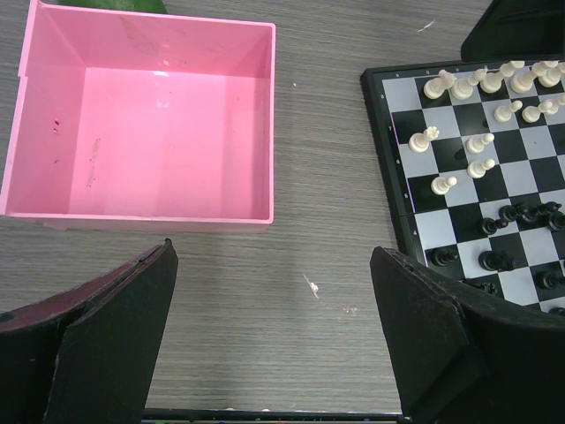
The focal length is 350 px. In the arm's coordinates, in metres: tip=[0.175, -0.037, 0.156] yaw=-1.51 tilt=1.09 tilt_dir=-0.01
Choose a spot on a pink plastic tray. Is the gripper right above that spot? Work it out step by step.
Pink plastic tray: at (142, 130)
Where the gripper would land: (256, 271)
Offset right in the image: about -0.100 m
Offset up in the image: about 0.120 m
Image right, in the arm's axes = (cos(yaw), sin(yaw)) = (cos(-1.51), sin(-1.51)) = (0.061, -0.998)
Image up, in the arm's axes = (-sin(yaw), cos(yaw)) = (0.998, 0.061)
Move = offset right * image right + offset up * image up = -0.100 * (0.061, -0.998) + 0.120 * (0.998, 0.061) = (0.114, 0.107) m
Target = tip + move = (0.175, -0.037) + (0.114, 0.107) = (0.289, 0.070) m
Distance to move = sqrt(0.114^2 + 0.107^2) = 0.156 m
Lined up (within 0.02 m)? 0.156 >= 0.02, so no
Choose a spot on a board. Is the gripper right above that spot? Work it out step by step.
Board: at (430, 221)
Where the gripper would land: (256, 271)
Offset right in the image: about 0.150 m
Offset up in the image: about 0.042 m
Image right, in the arm's axes = (cos(yaw), sin(yaw)) = (cos(-1.51), sin(-1.51)) = (0.061, -0.998)
Image up, in the arm's axes = (-sin(yaw), cos(yaw)) = (0.998, 0.061)
Move = offset right * image right + offset up * image up = 0.150 * (0.061, -0.998) + 0.042 * (0.998, 0.061) = (0.051, -0.147) m
Target = tip + move = (0.175, -0.037) + (0.051, -0.147) = (0.226, -0.184) m
Distance to move = sqrt(0.051^2 + (-0.147)^2) = 0.156 m
Lined up (within 0.02 m)? 0.156 >= 0.02, so no
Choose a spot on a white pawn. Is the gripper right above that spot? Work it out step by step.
White pawn: at (503, 114)
Where the gripper would land: (256, 271)
Offset right in the image: about 0.229 m
Offset up in the image: about 0.143 m
Image right, in the arm's axes = (cos(yaw), sin(yaw)) = (cos(-1.51), sin(-1.51)) = (0.061, -0.998)
Image up, in the arm's axes = (-sin(yaw), cos(yaw)) = (0.998, 0.061)
Move = offset right * image right + offset up * image up = 0.229 * (0.061, -0.998) + 0.143 * (0.998, 0.061) = (0.157, -0.220) m
Target = tip + move = (0.175, -0.037) + (0.157, -0.220) = (0.332, -0.257) m
Distance to move = sqrt(0.157^2 + (-0.220)^2) = 0.270 m
Lined up (within 0.02 m)? 0.270 >= 0.02, so no
